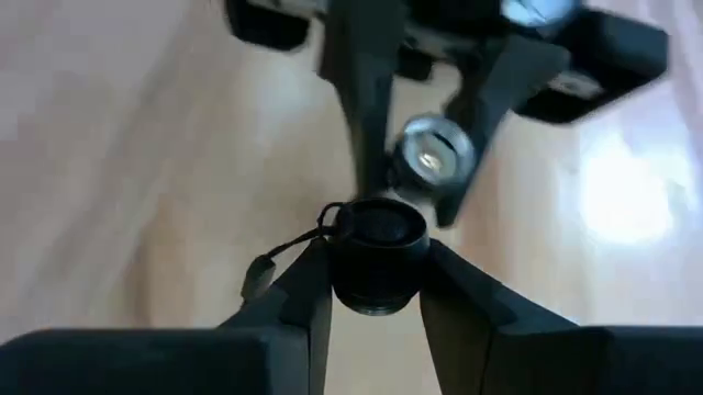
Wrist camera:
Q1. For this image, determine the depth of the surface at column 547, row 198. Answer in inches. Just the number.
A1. 10.1

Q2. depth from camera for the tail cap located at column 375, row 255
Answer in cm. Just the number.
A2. 8.8

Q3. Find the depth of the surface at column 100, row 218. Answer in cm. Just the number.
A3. 19.6

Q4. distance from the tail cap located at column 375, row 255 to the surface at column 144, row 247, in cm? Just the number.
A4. 16.1

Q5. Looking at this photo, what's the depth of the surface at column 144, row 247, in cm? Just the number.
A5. 19.5

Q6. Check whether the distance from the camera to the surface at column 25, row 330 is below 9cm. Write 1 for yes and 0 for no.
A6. 0

